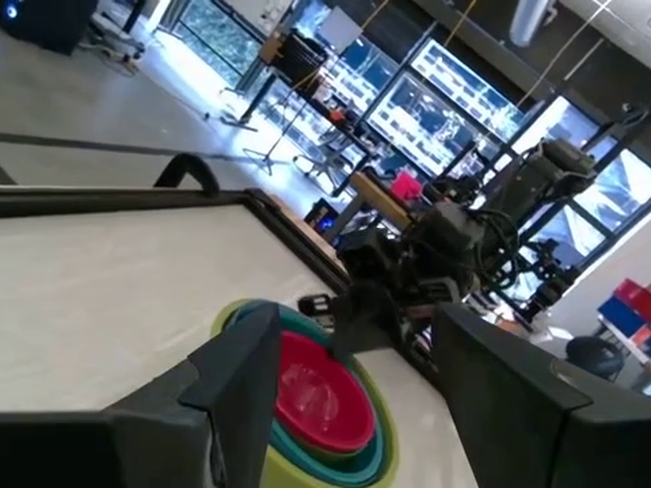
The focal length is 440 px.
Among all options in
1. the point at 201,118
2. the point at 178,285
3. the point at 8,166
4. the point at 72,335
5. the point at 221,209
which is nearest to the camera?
the point at 72,335

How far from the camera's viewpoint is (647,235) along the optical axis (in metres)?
3.780

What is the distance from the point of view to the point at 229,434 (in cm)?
6.6

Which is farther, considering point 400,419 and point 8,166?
point 8,166

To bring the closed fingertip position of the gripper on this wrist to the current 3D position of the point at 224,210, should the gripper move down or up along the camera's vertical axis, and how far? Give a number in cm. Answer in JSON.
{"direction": "up", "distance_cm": 7.7}

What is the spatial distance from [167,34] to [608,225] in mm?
4576

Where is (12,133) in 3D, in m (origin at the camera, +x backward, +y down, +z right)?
(-1.889, -0.487, -1.378)

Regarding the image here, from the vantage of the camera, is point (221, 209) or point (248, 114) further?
point (248, 114)

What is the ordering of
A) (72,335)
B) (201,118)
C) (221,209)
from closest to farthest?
(72,335) < (221,209) < (201,118)

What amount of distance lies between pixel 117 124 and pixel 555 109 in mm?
3581

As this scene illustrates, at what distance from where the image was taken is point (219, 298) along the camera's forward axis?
0.535m

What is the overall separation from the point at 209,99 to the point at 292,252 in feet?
12.967

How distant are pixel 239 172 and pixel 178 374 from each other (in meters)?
3.446

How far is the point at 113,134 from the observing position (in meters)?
2.519

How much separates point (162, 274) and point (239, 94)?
164.21 inches

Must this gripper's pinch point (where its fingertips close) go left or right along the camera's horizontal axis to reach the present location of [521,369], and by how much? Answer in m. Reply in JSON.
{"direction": "right", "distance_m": 0.024}

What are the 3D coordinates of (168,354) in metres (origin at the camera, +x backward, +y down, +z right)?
(-0.407, 0.104, -0.147)

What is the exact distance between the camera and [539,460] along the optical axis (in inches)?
2.52

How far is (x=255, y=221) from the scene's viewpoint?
80.8cm

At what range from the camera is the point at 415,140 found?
4085 millimetres

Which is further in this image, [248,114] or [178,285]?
[248,114]

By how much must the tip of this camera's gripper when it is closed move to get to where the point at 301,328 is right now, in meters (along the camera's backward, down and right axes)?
(-0.323, 0.064, -0.031)

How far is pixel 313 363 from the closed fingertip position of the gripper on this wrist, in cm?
30.7

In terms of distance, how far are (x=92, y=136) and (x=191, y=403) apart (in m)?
2.675

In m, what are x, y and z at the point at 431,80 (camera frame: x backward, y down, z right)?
(-4.046, -1.496, 0.972)

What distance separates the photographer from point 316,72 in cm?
386.1

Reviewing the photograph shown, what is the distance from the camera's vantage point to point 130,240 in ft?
1.652
